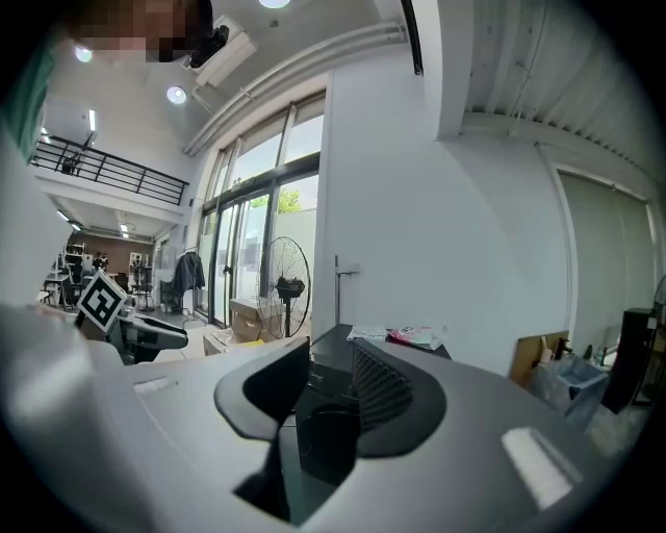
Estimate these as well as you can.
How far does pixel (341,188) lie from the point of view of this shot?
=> ~136.4 centimeters
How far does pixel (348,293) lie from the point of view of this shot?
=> ~126.3 centimeters
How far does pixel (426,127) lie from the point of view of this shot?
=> ~106.7 centimeters
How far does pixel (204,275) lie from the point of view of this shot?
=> ~278.3 centimeters
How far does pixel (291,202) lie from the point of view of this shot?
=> ~202.5 centimeters
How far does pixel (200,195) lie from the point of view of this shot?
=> ~299.6 centimeters
